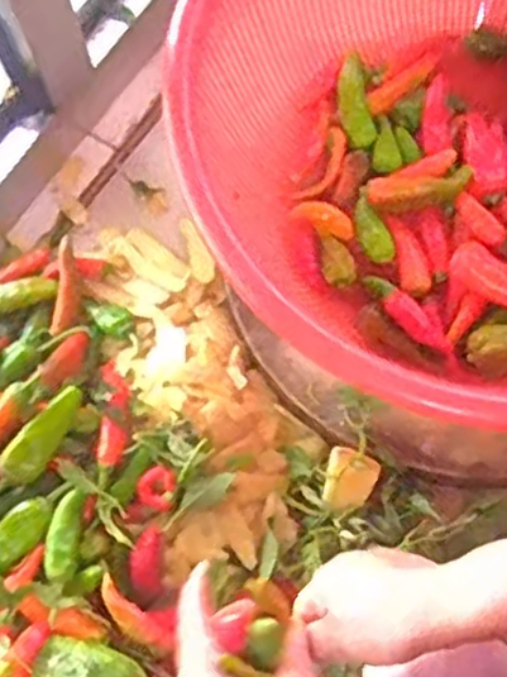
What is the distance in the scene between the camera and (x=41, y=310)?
0.676m

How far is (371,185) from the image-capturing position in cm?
65.4

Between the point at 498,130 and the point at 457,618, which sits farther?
the point at 498,130

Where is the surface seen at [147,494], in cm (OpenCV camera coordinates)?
(-7.3, 10.7, 59.8)

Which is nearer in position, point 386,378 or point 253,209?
point 386,378

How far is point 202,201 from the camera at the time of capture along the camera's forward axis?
1.742 feet

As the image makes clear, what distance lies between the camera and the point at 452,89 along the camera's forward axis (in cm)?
68.0

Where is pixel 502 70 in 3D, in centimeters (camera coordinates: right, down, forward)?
(19.9, -21.4, 70.3)

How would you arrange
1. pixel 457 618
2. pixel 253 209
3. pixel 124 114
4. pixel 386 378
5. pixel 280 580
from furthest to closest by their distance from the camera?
pixel 124 114 → pixel 253 209 → pixel 280 580 → pixel 386 378 → pixel 457 618

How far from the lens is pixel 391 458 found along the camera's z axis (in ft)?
2.015

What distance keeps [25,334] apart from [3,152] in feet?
0.548

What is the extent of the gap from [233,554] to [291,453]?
8.5 cm

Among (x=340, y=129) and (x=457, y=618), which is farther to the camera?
(x=340, y=129)

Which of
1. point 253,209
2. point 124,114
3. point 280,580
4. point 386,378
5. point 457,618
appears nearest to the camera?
point 457,618

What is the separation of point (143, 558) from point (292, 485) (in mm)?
118

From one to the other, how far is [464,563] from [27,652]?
275 mm

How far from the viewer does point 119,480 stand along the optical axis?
59.7cm

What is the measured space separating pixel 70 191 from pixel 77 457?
9.79 inches

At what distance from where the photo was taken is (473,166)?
66.2cm

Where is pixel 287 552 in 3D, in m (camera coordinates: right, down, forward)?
(0.024, 0.152, 0.610)

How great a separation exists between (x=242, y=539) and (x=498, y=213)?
0.311 meters

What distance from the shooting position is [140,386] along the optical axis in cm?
64.2

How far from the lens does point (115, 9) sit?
2.463 feet
